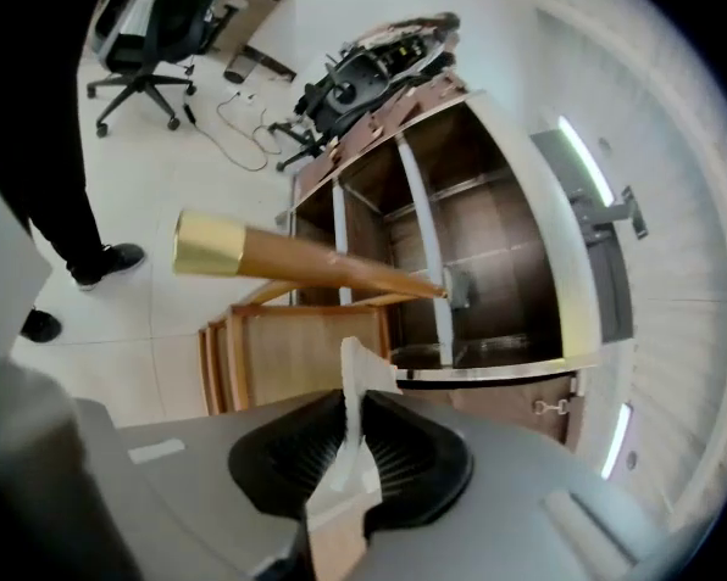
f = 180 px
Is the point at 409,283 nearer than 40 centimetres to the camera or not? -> yes
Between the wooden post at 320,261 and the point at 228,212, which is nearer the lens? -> wooden post at 320,261
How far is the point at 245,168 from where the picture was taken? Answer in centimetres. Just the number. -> 83.9
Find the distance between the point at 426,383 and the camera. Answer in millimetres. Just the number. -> 416
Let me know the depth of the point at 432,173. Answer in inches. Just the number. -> 28.3
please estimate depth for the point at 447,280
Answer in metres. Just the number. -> 0.393
